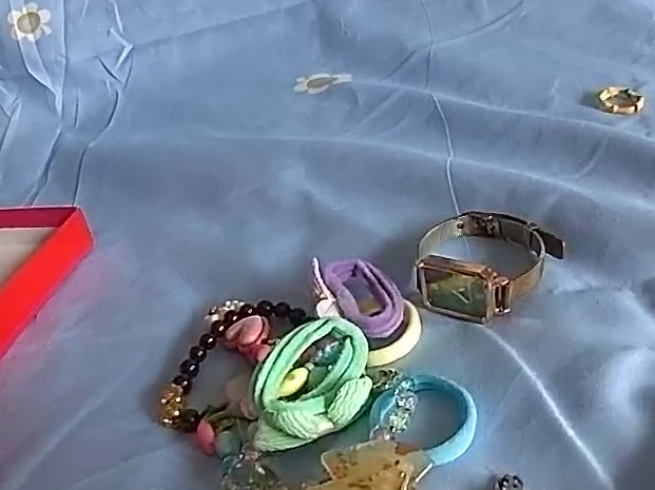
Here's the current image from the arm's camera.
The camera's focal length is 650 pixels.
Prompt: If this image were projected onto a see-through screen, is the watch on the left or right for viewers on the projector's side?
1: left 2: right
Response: 2

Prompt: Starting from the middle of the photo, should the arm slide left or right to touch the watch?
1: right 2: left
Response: 1

